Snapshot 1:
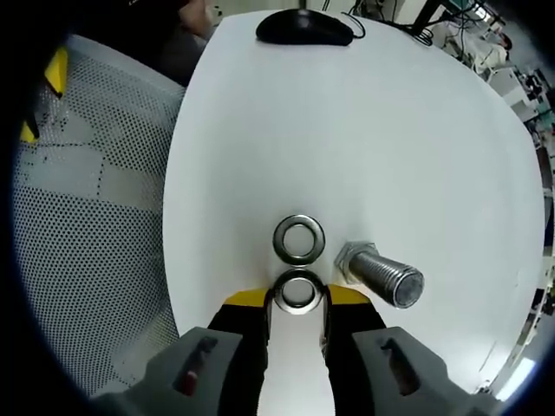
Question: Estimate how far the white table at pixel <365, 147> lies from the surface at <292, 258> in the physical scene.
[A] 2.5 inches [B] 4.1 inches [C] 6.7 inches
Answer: B

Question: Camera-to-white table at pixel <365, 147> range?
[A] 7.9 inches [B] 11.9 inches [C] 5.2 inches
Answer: C

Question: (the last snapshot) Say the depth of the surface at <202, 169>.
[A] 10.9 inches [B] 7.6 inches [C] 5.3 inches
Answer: C

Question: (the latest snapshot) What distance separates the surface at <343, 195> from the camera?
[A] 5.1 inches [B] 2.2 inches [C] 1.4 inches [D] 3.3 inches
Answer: A

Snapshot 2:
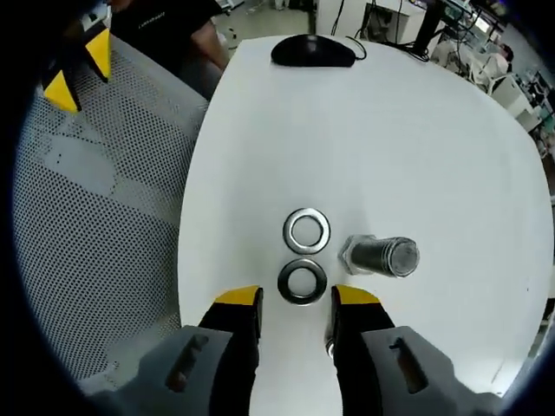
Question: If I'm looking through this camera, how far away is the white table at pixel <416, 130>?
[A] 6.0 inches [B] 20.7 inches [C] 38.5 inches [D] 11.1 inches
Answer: A

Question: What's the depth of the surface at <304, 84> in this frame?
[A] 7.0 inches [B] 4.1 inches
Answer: A

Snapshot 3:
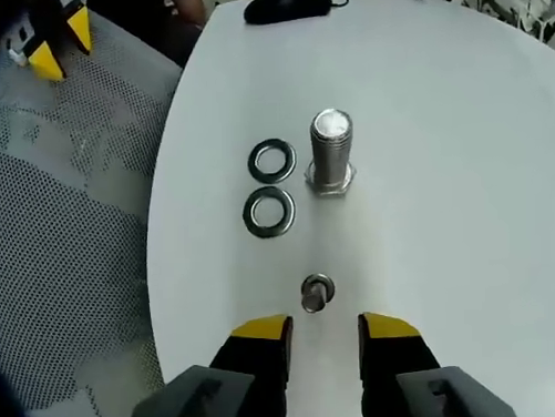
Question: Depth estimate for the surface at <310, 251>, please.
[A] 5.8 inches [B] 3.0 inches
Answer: A

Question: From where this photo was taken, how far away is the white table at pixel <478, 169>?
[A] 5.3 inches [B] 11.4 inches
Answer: A

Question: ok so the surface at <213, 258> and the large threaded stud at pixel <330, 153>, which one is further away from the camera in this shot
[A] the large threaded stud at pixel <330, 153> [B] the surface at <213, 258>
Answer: B

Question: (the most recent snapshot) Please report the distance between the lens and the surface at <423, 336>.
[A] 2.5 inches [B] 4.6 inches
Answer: B

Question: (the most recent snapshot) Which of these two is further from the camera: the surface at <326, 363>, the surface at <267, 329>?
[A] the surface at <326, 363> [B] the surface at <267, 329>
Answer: A

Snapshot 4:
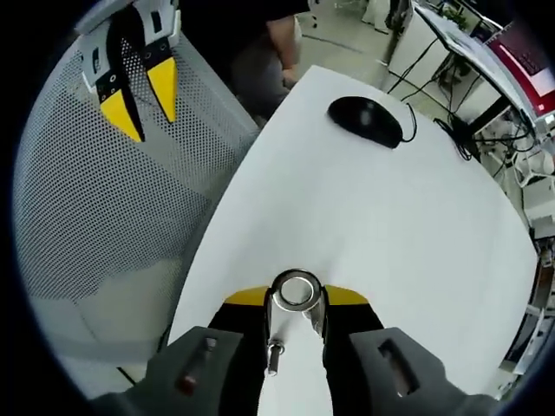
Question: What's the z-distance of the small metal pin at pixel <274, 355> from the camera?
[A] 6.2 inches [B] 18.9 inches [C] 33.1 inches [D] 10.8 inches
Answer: A

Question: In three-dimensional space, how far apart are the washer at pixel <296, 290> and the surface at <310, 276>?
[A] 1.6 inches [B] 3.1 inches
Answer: B

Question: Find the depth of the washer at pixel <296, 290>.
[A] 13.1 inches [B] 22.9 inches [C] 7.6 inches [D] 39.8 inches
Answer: C

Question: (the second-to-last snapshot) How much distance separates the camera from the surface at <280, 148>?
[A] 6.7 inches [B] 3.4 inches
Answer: A

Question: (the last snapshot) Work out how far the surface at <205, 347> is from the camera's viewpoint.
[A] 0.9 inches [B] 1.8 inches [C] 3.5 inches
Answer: B

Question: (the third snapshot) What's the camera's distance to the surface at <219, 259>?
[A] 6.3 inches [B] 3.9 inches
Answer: A

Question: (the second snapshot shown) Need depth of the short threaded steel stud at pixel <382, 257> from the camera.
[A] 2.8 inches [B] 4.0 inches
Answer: A

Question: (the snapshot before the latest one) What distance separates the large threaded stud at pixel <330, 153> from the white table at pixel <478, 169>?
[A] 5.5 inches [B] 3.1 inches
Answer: A

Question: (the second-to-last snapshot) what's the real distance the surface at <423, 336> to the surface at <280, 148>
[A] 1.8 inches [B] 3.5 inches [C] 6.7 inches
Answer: C

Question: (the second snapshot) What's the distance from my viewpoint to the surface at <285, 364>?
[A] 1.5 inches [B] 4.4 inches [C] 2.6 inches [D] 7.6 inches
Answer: B

